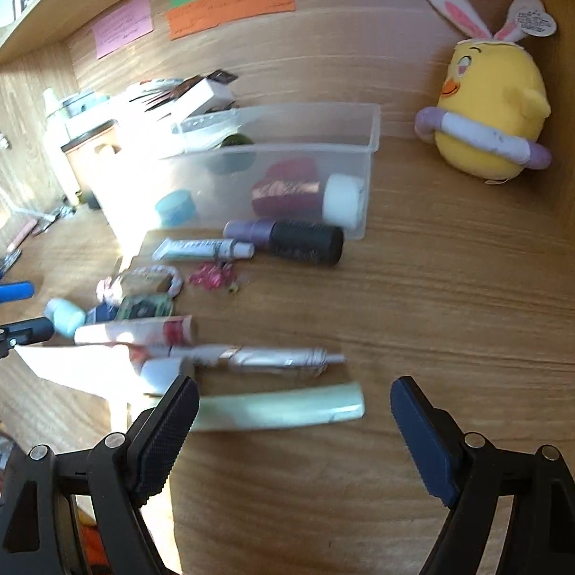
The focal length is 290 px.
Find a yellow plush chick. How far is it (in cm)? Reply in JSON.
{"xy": [487, 119], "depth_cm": 18.6}
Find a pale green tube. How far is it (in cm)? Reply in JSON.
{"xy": [278, 410], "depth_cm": 11.9}
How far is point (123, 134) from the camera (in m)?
0.307
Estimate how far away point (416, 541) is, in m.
0.083
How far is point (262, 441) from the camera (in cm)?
12.3
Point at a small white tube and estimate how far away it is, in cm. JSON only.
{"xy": [203, 249], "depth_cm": 20.5}
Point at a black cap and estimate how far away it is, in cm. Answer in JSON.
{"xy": [289, 238], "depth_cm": 18.5}
